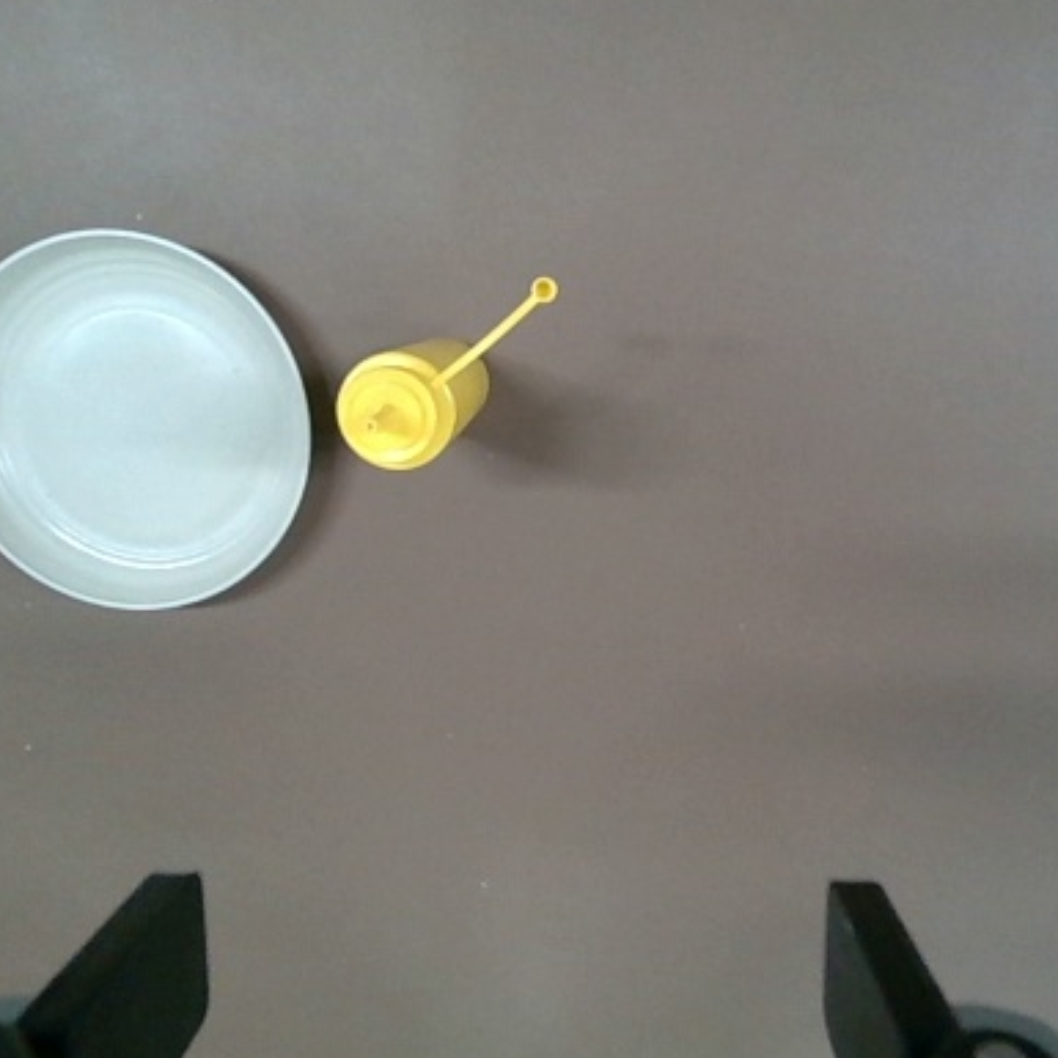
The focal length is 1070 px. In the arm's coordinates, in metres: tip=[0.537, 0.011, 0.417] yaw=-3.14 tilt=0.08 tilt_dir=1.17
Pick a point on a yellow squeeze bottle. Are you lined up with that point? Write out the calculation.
Yellow squeeze bottle: pixel (413, 397)
Going straight down, the gripper lands at: (592, 481)
Gap right in the image: about -0.066 m
Gap up in the image: about 0.058 m
Image right, in the arm's axes = (cos(yaw), sin(yaw)) = (cos(-3.14), sin(-3.14)) = (-1.000, -0.002)
Image up, in the arm's axes = (-sin(yaw), cos(yaw)) = (0.002, -1.000)
Move = gap right * image right + gap up * image up = -0.066 * (-1.000, -0.002) + 0.058 * (0.002, -1.000) = (0.066, -0.058) m
Target = tip + move = (0.537, 0.011) + (0.066, -0.058) = (0.603, -0.047) m
Length of the move = sqrt(0.066^2 + (-0.058)^2) = 0.088 m
Lined up (within 0.02 m)? 0.088 >= 0.02, so no
